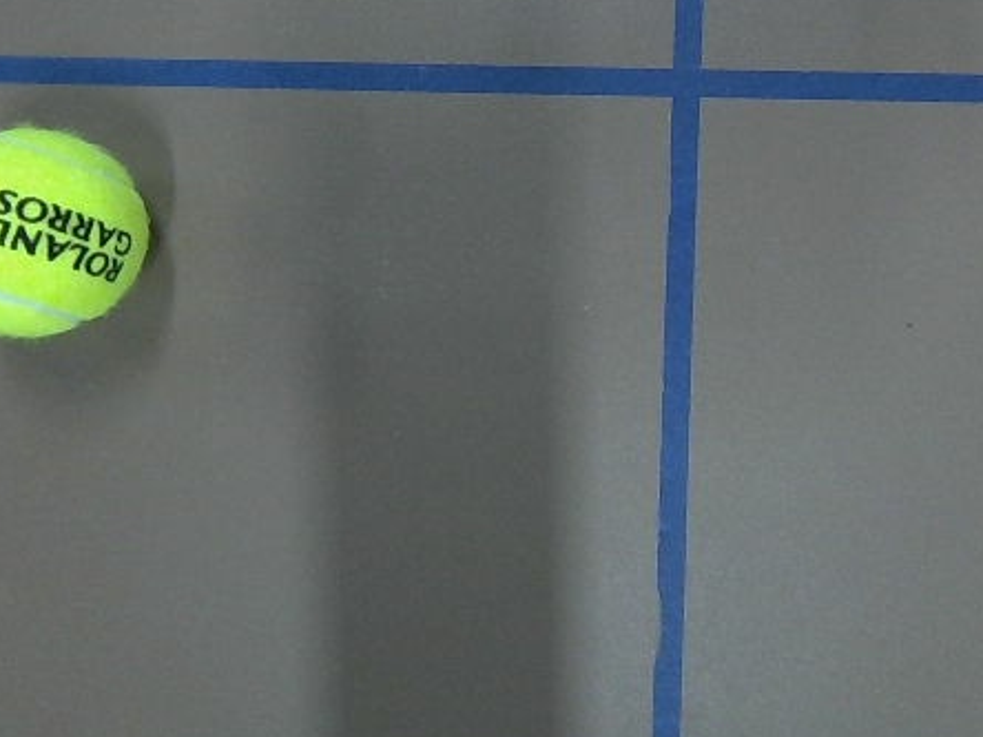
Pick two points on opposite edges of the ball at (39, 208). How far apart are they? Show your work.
Physical size ~ 6.7 cm
Edge pixels: (39, 129), (39, 335)
Size in pixels = 335 - 129 = 206 px
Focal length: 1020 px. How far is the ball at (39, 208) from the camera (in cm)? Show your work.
Depth = focal length * physical size / size in pixels = 1020 * 6.7 / 206 = 33.2 cm
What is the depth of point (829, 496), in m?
0.37
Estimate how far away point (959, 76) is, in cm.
36.3
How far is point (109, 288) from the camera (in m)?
0.34
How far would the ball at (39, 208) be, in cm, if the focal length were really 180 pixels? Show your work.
Depth = focal length * physical size / size in pixels = 180 * 6.7 / 206 = 5.9 cm
